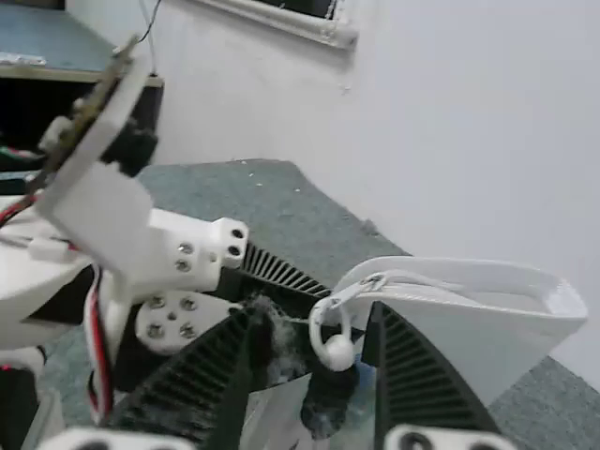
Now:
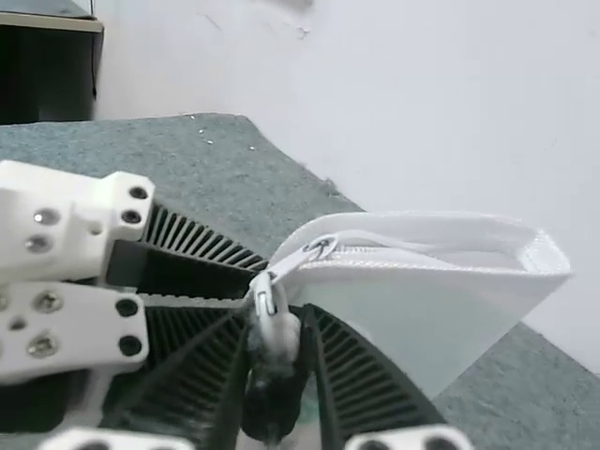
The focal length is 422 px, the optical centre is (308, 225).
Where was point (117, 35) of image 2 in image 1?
[175, 88]
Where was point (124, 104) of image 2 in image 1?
[178, 150]
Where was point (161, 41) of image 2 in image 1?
[216, 94]
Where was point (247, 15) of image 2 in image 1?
[295, 72]
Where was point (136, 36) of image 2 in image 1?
[193, 89]
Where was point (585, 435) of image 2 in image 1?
out of view
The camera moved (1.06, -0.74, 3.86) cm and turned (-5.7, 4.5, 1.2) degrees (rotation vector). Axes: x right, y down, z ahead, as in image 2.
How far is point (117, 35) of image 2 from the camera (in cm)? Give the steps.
In image 1: (175, 88)
Lens distortion: small
Corrected for the turn = (175, 88) rotated by (5.7, -4.5, -1.2) degrees = (128, 38)
Parallax in x = 128 - 117 = 11 px
Pixels from centre = 128 - 308 = -180 px
Depth = (focal length * move right - pixels from centre * move ahead) / parallax = (422 * 1.06 - (-180) * 3.86) / 11 = (447.32 - (-694.8)) / 11 = 1142.12 / 11 = 103.8 cm
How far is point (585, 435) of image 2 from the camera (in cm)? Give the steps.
In image 1: out of view, so can't triangulate
Depth by eye ≈ 36.0 cm
